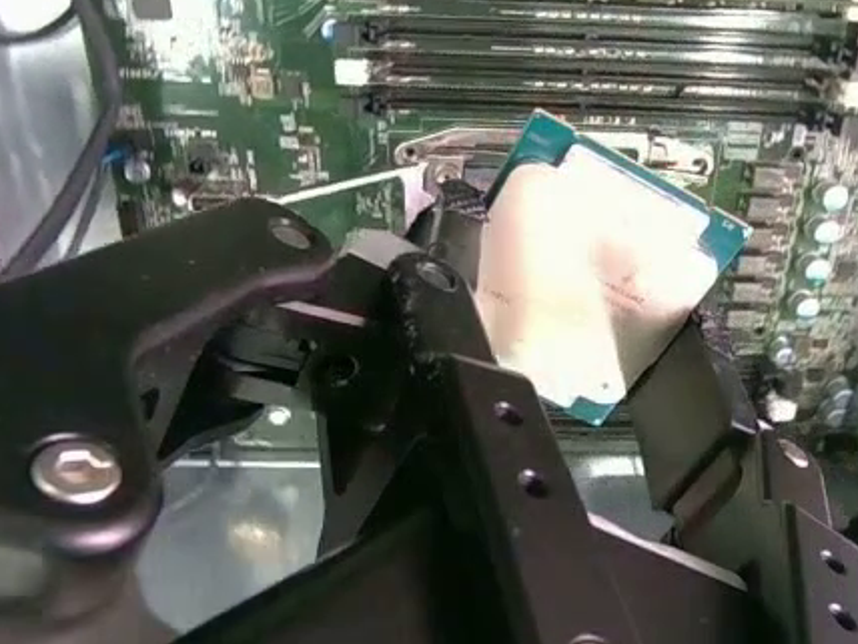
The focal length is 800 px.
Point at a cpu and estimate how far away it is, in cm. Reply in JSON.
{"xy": [592, 281], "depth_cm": 14.3}
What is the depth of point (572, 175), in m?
0.133
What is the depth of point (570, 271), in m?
0.142
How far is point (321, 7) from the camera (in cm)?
23.3
